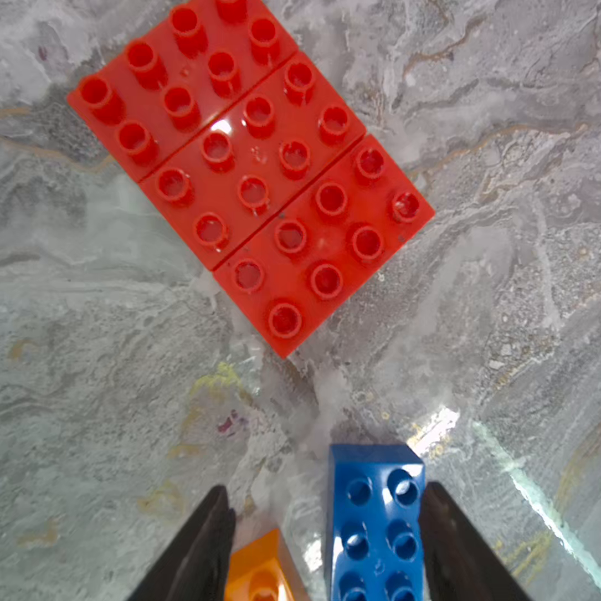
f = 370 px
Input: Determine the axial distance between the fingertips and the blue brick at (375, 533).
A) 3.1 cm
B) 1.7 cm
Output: B) 1.7 cm
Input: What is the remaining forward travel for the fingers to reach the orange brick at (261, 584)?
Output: 0.7 cm.
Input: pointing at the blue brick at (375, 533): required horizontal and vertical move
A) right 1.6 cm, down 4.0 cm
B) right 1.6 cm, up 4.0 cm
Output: A) right 1.6 cm, down 4.0 cm
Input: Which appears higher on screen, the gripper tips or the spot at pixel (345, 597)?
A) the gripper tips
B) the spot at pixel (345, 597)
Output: A) the gripper tips
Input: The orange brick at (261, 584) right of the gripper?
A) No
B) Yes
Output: A) No
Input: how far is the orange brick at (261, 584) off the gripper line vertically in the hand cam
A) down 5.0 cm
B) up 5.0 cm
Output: A) down 5.0 cm
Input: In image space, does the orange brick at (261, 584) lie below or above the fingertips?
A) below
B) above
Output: A) below
